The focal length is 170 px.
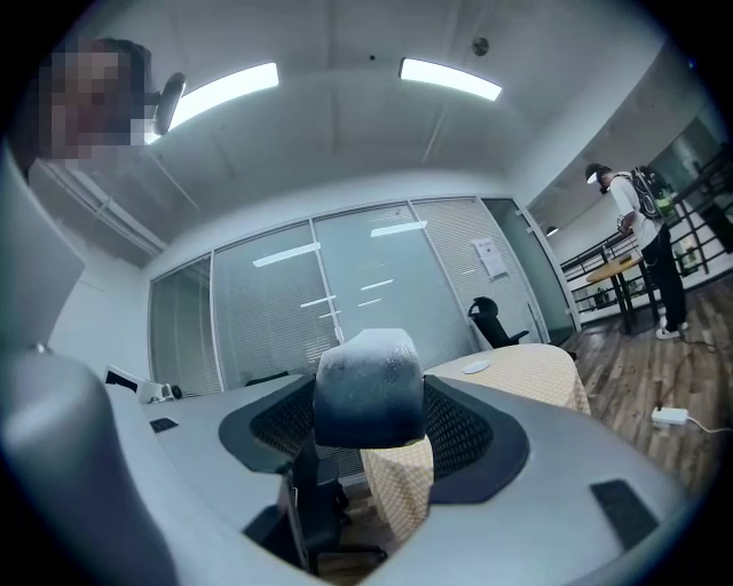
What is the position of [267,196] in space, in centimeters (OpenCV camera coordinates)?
(-113.1, -107.4, 165.4)

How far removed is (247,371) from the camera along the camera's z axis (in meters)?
1.168

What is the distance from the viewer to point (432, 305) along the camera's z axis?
4.819 feet

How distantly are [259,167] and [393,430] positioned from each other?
277.4cm

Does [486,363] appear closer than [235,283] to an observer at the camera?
Yes

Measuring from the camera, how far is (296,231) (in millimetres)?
1572

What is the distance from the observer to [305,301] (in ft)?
4.540

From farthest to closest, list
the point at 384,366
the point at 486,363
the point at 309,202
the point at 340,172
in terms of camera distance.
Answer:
the point at 340,172
the point at 309,202
the point at 486,363
the point at 384,366

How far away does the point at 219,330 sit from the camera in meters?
1.232

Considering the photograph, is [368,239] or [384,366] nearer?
[384,366]

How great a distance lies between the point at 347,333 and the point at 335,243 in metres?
0.831

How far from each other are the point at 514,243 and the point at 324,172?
2.757 metres

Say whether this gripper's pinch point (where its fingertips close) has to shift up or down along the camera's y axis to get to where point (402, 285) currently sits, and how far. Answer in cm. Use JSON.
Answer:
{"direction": "up", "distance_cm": 10.3}

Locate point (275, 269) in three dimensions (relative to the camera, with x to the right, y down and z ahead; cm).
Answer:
(-82.8, -19.5, 144.3)

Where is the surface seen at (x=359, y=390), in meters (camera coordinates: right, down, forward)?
(-0.005, 0.053, 0.084)

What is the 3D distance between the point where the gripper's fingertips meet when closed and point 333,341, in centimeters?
127.7

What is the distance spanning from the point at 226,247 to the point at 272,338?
3.557ft

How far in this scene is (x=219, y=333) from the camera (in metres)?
1.223

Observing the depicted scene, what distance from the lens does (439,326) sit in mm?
1415

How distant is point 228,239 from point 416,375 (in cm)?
210.1

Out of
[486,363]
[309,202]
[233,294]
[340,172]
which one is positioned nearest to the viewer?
[486,363]

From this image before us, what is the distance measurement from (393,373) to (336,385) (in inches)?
1.26

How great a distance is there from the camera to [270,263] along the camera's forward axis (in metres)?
1.456

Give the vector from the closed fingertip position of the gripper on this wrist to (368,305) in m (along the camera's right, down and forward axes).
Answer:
(0.012, 0.061, 1.313)

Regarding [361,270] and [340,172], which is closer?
[361,270]

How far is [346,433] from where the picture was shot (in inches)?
2.81

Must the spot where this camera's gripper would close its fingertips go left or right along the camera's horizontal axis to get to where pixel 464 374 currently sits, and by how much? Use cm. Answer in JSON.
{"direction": "right", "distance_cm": 52.8}
